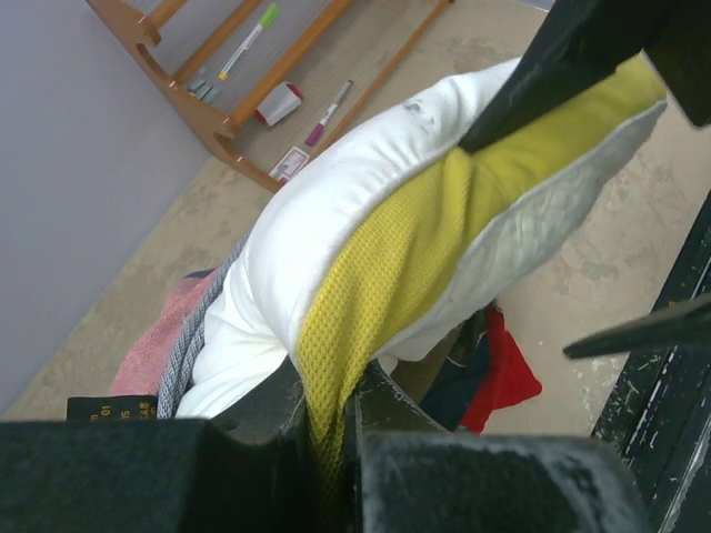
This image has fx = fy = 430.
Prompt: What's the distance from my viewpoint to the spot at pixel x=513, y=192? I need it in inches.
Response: 6.7 inches

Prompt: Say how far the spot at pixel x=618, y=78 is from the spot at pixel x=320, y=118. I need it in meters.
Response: 0.597 meters

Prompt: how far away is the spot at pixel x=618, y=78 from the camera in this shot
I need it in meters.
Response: 0.192 meters

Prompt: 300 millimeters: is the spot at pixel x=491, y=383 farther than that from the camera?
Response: yes

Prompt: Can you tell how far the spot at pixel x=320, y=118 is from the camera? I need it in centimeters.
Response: 73.2 centimeters

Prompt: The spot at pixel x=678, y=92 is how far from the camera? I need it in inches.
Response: 6.3 inches

